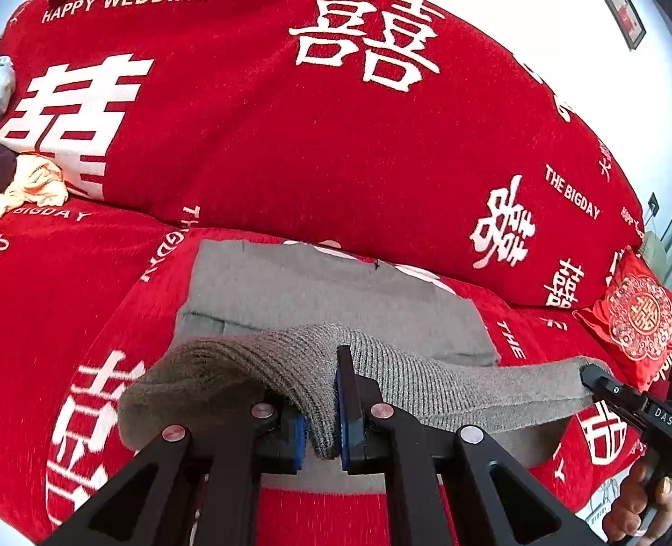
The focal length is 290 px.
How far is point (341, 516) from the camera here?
17.1cm

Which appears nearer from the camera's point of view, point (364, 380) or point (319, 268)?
point (364, 380)

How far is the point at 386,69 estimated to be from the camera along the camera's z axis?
1.226ft

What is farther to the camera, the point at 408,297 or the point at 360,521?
the point at 408,297

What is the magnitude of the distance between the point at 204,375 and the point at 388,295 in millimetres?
353

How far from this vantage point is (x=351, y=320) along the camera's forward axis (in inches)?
13.89

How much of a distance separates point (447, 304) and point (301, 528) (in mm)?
386

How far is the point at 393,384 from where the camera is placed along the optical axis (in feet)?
0.408

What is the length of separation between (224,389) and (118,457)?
0.170 metres

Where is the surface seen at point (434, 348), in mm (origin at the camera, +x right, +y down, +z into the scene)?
(124, 93, 339)

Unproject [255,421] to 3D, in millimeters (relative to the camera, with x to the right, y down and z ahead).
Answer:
(-22, 41, 71)

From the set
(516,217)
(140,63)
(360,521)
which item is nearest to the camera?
(360,521)

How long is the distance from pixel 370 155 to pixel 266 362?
398 mm

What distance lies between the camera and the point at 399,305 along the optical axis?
0.409 meters

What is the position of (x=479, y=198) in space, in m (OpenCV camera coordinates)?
(0.265, -0.137, 0.478)

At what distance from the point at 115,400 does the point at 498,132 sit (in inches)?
26.84

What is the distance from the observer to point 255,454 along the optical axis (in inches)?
2.40

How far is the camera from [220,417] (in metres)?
0.101

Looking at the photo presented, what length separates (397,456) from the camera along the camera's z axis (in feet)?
0.197

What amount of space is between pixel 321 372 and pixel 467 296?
0.521 m

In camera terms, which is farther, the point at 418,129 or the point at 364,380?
the point at 418,129

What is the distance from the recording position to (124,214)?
39.9cm

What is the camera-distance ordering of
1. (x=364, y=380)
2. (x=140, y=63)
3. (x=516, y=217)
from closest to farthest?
(x=364, y=380) < (x=140, y=63) < (x=516, y=217)
